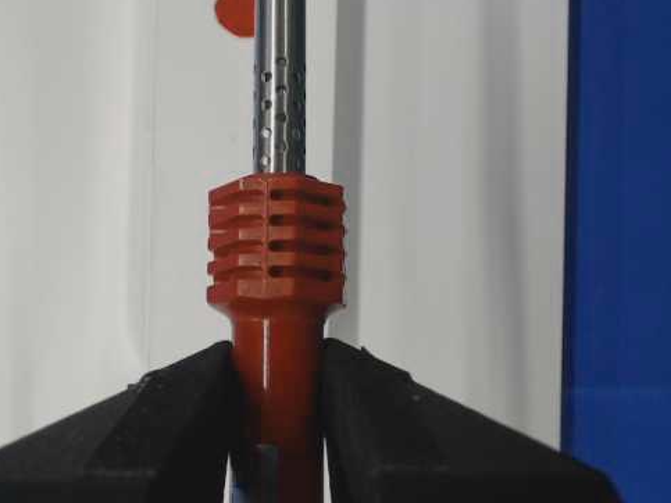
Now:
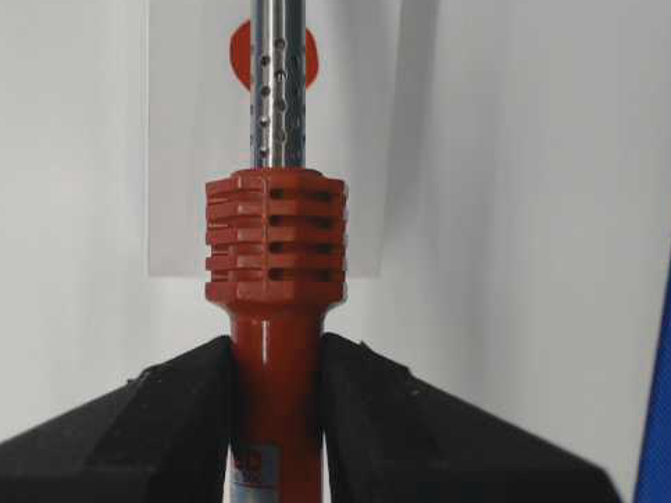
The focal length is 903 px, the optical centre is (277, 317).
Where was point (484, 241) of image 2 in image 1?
[422, 312]
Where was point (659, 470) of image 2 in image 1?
out of view
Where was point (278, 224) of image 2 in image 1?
moved
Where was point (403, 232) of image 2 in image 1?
[357, 306]
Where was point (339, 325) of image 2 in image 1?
hidden
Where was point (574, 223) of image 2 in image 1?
[494, 297]
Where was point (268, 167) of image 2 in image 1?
moved
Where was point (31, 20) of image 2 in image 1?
[64, 144]
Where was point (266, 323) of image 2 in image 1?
moved
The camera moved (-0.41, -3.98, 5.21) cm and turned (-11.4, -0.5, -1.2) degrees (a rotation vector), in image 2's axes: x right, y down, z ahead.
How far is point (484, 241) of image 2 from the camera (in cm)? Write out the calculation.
In image 1: (422, 312)
Lens distortion: small
With the camera's turn undone = (422, 312) rotated by (11.4, 0.5, 1.2) degrees = (435, 133)
Shift in y = 133 - 241 = -108 px
Pixels from centre = 133 - 317 = -184 px
Depth = (focal length * move down - pixels from centre * move ahead) / shift = (903 * (-3.98) - (-184) * 5.21) / (-108) = (-3593.94 - (-958.64)) / (-108) = -2635.3 / (-108) = 24.4 cm
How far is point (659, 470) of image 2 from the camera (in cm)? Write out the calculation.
In image 1: out of view, so can't triangulate
Depth ~ 27.5 cm
